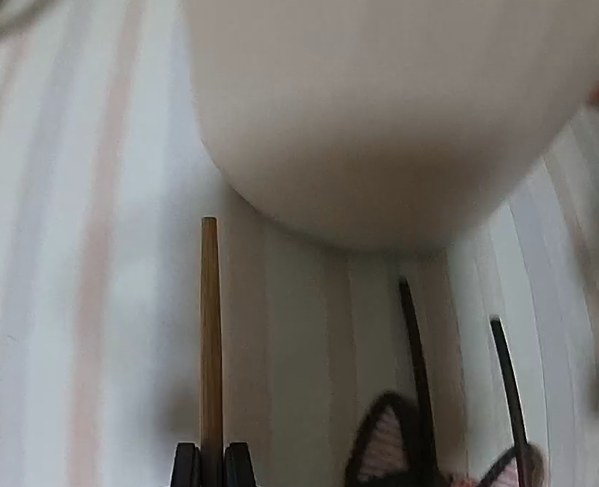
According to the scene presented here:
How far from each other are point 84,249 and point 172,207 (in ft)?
0.139

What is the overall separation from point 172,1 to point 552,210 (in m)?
0.256

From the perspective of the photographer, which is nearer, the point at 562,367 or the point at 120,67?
the point at 562,367

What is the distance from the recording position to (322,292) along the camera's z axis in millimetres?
182

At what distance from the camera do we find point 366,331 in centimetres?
17.8

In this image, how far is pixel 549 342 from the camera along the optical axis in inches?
7.42

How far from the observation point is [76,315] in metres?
0.162

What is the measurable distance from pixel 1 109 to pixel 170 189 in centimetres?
12.4

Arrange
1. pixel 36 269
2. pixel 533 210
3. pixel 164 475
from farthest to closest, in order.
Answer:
pixel 533 210 > pixel 36 269 > pixel 164 475

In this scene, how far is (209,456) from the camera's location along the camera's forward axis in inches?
4.25

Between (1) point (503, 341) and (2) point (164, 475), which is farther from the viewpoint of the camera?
(1) point (503, 341)

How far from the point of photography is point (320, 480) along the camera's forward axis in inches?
5.93

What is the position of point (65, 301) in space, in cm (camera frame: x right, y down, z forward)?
(-9.7, 2.1, 16.4)

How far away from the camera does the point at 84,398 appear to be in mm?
149

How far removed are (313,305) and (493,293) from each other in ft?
0.290

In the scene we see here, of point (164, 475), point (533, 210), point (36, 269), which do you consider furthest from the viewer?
point (533, 210)

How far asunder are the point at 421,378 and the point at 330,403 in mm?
41

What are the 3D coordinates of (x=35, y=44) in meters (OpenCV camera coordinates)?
(-0.157, -0.140, 0.229)

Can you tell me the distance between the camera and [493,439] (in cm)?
16.7

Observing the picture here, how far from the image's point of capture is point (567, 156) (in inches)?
9.57

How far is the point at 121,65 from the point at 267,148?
131 millimetres

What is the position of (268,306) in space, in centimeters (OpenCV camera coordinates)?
(-1.2, 2.5, 17.5)

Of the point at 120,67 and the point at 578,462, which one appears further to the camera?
the point at 120,67
